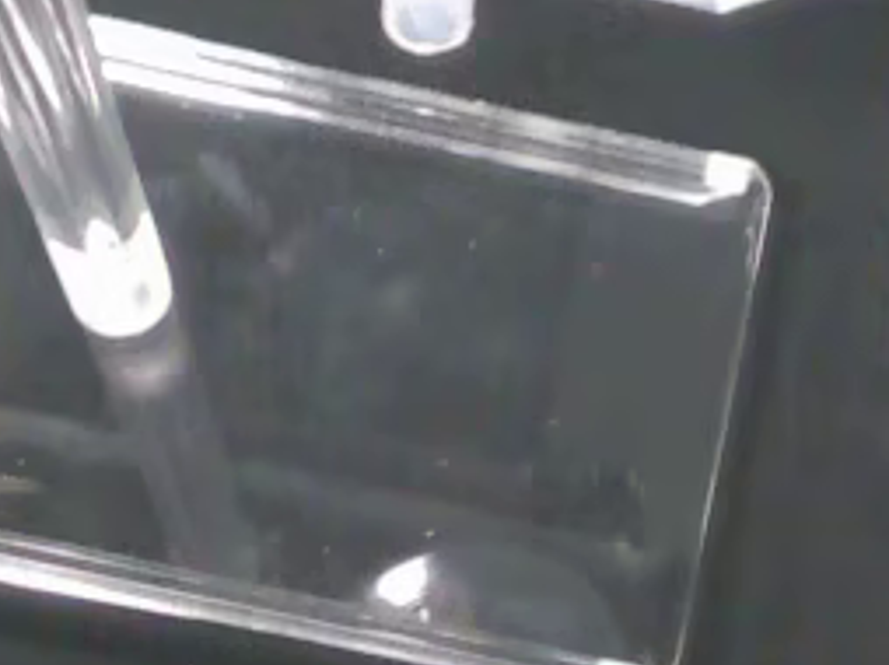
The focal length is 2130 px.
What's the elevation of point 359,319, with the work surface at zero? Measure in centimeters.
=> Its height is 0.0 cm.
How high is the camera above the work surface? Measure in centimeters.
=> The camera is at 32.1 cm.
